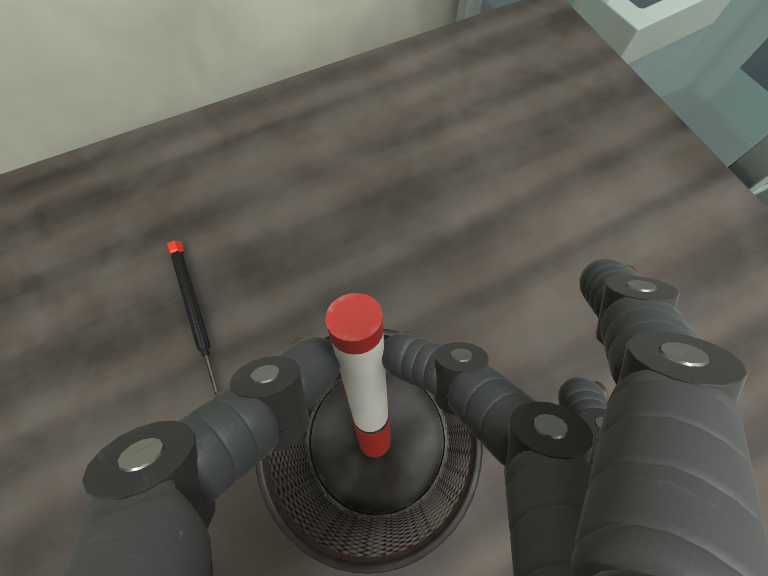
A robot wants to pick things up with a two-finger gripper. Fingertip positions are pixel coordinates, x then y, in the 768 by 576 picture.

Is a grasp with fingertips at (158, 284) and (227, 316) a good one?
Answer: No

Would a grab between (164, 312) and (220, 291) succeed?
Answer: Yes

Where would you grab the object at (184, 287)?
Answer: [[173, 323], [218, 305]]

